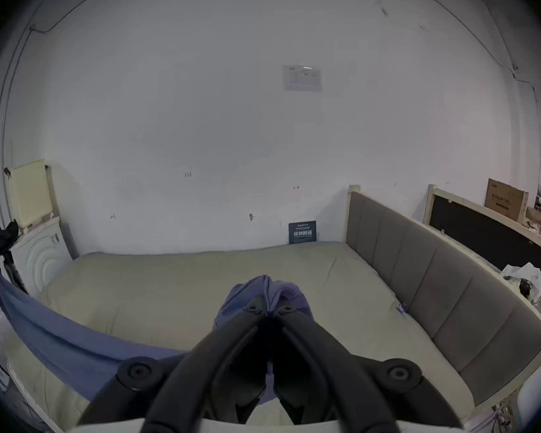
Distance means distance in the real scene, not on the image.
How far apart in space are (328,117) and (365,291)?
0.915 m

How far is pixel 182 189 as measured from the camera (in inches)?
38.47

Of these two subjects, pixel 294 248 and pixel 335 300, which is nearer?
pixel 335 300

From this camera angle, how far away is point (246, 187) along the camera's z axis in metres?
1.019

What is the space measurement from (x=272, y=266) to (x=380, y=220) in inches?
21.89

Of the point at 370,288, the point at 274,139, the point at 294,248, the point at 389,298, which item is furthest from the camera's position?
the point at 294,248

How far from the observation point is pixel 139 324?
0.515 m

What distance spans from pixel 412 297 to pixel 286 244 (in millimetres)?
792

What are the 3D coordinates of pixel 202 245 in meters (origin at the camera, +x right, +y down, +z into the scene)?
(-0.423, 0.177, 1.097)

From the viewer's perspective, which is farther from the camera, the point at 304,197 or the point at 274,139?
the point at 304,197

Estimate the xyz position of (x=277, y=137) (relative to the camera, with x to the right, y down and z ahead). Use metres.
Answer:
(0.039, -0.426, 0.946)

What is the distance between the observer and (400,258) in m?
0.572

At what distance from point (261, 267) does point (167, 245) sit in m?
0.649

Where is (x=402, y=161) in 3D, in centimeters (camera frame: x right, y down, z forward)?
(93.4, -38.8, 105.9)

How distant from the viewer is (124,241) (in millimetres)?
1029

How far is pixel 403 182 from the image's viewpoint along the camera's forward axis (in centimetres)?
111.0

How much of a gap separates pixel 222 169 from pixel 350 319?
0.922 metres

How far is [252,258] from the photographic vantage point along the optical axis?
985 mm

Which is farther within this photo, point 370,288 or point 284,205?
point 284,205

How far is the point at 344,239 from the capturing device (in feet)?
3.762

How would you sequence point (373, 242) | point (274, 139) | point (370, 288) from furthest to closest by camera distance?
point (274, 139), point (373, 242), point (370, 288)

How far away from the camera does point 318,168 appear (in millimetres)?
1024

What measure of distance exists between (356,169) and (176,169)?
1068 mm
